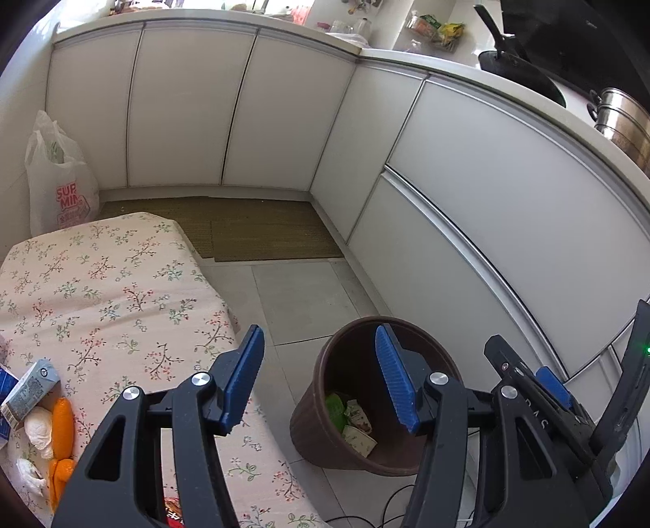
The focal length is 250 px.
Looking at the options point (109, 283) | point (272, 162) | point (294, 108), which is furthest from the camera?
point (272, 162)

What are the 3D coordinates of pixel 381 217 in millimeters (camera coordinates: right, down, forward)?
(183, -152, 723)

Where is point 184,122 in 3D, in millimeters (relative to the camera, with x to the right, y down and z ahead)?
(-477, -515, 673)

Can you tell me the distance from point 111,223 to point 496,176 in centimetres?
79.6

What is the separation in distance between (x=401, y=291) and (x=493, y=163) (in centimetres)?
41.5

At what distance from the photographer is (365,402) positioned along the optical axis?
0.539 m

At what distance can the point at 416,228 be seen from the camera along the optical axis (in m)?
0.610

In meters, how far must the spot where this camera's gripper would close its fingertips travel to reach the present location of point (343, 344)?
0.261

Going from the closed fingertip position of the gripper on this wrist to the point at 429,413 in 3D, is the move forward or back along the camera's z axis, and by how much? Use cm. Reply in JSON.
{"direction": "back", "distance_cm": 6.8}

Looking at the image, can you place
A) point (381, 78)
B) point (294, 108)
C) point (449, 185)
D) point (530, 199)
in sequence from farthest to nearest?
point (294, 108) > point (381, 78) > point (449, 185) > point (530, 199)

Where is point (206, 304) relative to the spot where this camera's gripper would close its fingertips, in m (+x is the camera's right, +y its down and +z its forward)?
(-0.171, 0.019, 0.217)

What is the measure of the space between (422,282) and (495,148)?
1.227 feet

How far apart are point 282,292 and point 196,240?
35.8 centimetres

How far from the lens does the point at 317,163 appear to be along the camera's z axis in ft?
3.386

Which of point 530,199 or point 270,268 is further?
point 270,268

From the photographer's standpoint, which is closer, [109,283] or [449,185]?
[109,283]

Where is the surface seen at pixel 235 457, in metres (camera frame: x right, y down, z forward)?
(-0.094, 0.210, 0.209)

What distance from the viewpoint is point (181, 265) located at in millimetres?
377

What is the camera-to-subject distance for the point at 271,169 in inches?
38.21

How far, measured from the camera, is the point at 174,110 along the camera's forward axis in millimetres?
622

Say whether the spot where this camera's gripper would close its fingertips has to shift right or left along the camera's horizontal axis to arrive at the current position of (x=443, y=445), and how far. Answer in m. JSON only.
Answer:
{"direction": "right", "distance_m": 0.032}

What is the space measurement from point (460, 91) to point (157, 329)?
2.528 ft

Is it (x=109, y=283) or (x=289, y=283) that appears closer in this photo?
(x=109, y=283)

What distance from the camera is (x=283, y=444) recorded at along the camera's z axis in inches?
17.41

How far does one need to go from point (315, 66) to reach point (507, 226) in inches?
32.30

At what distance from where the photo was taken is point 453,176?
0.493 m

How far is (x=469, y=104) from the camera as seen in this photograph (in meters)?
0.409
